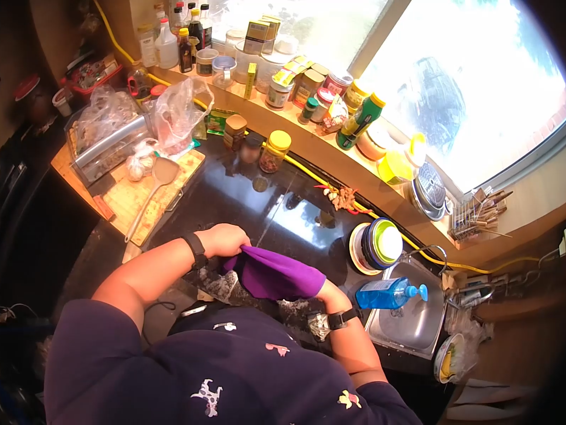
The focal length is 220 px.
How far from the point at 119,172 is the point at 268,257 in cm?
61.6

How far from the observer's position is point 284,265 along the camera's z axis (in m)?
0.458

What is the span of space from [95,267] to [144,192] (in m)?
0.966

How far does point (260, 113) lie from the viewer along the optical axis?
2.284 ft

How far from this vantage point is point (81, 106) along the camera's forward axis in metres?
0.611

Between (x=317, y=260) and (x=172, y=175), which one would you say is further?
(x=317, y=260)

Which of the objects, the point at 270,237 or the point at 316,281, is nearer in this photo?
the point at 316,281

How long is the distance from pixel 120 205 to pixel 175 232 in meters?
0.227

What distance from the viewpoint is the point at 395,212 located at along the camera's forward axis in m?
0.819

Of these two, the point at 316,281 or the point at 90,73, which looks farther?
the point at 90,73

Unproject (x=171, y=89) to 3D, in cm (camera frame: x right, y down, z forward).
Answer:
(-36.8, -42.7, 58.4)

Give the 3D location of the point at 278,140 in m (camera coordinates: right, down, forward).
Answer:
(-0.010, -0.226, 0.661)

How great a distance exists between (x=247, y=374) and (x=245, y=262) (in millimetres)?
370

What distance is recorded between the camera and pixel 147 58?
56.3cm

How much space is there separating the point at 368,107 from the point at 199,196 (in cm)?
61.2

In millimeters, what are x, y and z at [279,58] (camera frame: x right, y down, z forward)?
(3, -497, 576)

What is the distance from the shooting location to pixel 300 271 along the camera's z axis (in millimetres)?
452

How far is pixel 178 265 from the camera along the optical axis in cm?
34.3

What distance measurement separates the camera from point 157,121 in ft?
1.921

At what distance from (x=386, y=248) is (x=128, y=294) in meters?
0.727

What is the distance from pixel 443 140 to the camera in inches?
27.35
